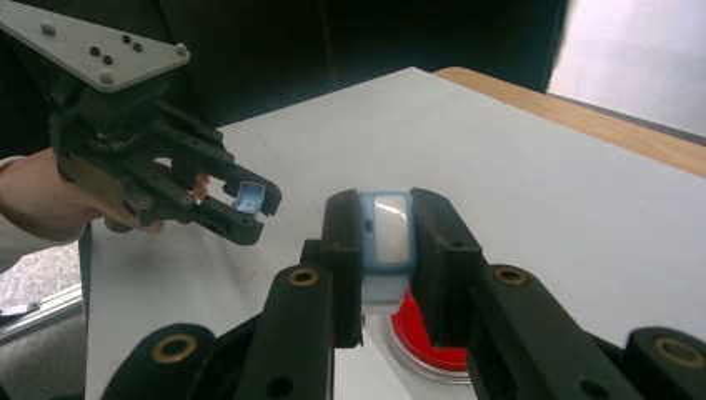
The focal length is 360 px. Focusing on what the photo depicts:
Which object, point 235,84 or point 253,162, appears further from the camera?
point 235,84

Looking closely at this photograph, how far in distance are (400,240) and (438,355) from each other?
0.146 m

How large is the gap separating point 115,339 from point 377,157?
28.6 centimetres

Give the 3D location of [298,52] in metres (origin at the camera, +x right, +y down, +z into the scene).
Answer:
(-0.172, -0.487, 1.184)

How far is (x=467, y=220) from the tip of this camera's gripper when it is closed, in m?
0.217

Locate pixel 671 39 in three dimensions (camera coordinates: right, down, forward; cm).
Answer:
(113.5, -57.2, 127.2)

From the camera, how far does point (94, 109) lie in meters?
0.194

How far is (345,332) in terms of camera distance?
79 millimetres

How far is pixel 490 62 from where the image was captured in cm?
118.6

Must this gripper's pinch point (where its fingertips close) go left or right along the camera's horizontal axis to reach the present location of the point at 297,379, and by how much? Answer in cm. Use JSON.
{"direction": "left", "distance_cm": 1.6}

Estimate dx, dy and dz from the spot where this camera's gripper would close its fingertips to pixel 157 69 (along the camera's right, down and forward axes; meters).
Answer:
(-0.113, -0.079, 0.081)

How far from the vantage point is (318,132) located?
0.460m

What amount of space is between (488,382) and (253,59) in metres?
1.232

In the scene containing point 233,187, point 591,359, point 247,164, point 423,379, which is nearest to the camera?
point 591,359

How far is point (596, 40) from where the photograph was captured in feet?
4.769

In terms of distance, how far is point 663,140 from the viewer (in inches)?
15.93

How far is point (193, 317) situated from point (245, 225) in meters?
0.096

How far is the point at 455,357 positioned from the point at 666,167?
0.295 meters

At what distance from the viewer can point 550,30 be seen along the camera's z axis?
1007mm

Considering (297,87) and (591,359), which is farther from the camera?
(297,87)

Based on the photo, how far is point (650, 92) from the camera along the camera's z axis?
138.4cm

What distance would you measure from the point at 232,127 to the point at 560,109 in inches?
17.53

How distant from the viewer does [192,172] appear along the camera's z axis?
257mm

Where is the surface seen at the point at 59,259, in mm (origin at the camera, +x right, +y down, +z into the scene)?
(-1213, 242, 1487)

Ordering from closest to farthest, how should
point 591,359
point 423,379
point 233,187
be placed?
point 591,359, point 423,379, point 233,187

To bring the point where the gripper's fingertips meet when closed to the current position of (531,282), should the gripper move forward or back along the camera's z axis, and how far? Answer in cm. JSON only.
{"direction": "back", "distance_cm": 4.3}

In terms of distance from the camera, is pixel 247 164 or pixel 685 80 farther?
pixel 685 80
